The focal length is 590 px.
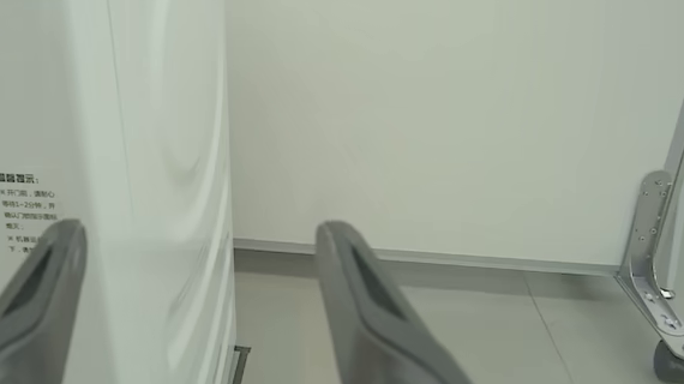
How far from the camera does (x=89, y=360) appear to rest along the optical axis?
0.983ft

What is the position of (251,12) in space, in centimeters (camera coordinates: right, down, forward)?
(-12.9, -25.2, 83.9)

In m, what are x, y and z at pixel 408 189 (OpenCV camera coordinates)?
(0.091, -0.004, 0.950)

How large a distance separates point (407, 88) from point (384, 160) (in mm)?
108

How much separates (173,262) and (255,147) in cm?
50.2

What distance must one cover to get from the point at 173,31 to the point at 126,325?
0.697ft

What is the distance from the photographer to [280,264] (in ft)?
3.565

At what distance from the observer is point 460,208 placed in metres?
0.966

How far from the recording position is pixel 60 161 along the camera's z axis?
25.4cm

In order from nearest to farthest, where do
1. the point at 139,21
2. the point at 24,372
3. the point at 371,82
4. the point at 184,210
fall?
1. the point at 24,372
2. the point at 139,21
3. the point at 184,210
4. the point at 371,82

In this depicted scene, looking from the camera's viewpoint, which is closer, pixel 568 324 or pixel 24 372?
pixel 24 372

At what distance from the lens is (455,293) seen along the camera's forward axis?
3.439 ft

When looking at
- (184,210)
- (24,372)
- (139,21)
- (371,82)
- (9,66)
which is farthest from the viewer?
(371,82)

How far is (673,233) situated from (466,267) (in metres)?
0.287

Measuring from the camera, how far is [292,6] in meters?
0.840

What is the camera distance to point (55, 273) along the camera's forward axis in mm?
85

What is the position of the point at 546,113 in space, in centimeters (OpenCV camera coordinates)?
(26.6, -10.6, 91.6)

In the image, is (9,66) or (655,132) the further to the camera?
(655,132)

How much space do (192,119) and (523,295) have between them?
73.7 centimetres

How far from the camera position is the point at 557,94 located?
90.6 cm

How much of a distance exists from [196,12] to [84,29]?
25.3cm

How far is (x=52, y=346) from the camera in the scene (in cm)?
7.7

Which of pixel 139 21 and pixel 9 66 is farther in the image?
pixel 139 21
